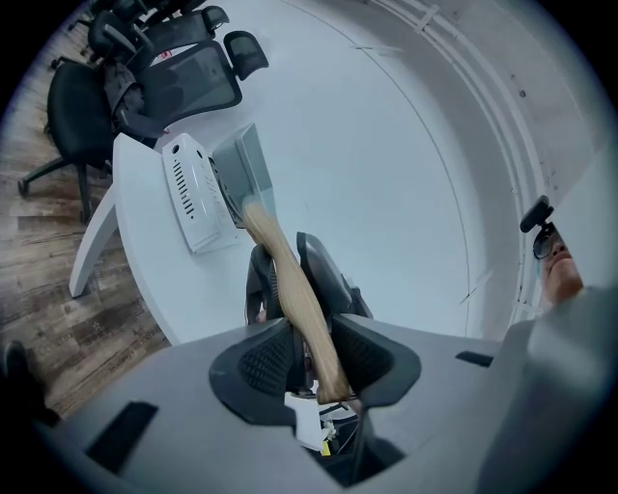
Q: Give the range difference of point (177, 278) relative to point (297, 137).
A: -51.1 cm.
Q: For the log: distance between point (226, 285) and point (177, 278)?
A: 14.7 cm.
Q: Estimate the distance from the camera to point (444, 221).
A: 84.2 cm.
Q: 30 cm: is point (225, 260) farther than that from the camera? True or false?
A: True.
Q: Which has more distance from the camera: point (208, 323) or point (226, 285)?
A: Point (226, 285).
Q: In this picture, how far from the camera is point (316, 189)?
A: 74.6 cm.
